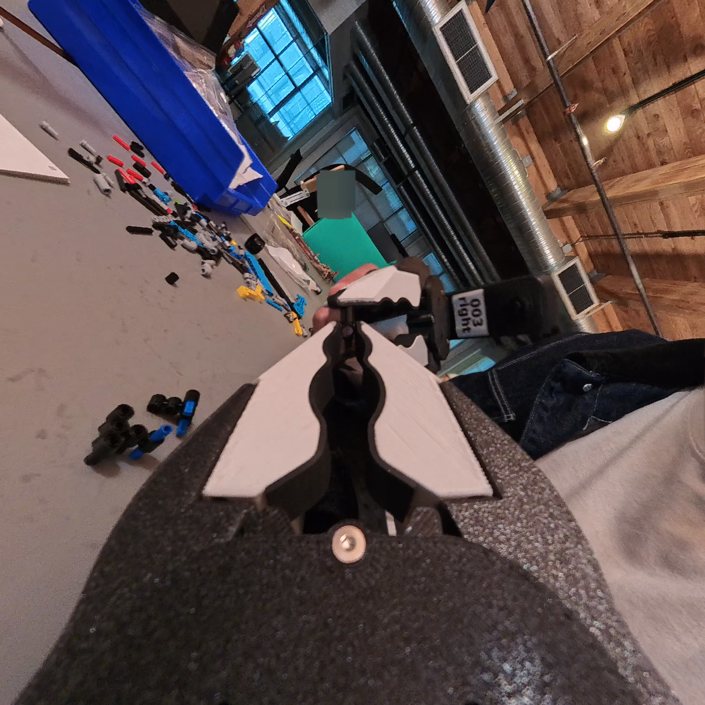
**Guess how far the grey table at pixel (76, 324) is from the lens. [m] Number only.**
0.158

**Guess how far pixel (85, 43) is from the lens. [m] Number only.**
0.359

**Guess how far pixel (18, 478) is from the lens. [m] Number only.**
0.104

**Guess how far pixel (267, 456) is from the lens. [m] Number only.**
0.071

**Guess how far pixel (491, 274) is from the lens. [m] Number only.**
4.933

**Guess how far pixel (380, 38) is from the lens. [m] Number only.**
4.275

